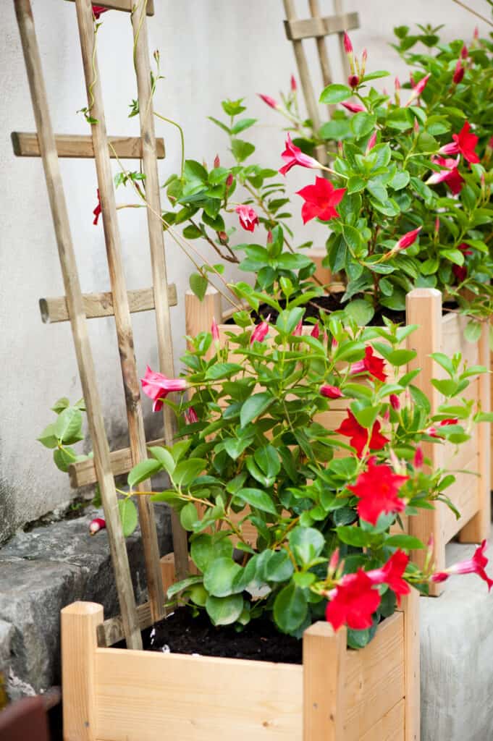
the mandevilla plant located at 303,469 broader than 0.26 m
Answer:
Yes
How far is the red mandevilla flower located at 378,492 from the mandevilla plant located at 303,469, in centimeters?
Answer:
I'd say 28.4 cm.
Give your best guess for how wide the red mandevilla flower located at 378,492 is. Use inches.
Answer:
Around 2.8 in across.
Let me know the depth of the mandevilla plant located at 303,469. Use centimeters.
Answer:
Somewhere near 190.0 cm.
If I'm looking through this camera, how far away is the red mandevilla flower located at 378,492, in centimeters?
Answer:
Depth: 162.6 cm.
